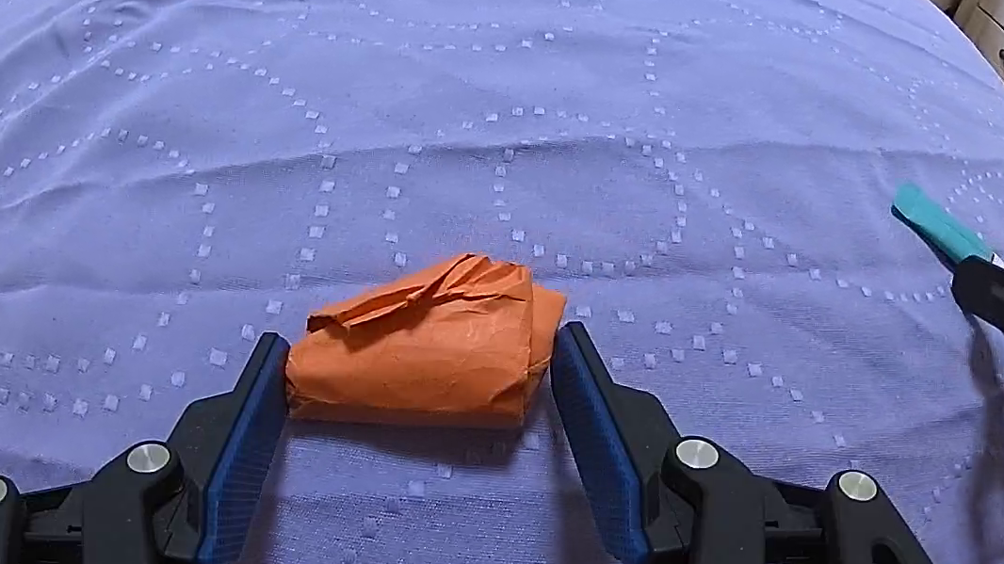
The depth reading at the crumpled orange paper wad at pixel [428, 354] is 109 mm.
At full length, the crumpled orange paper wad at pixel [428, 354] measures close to 52 mm.
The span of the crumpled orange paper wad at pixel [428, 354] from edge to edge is 32 mm.
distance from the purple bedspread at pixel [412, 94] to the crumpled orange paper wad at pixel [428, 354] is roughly 104 mm
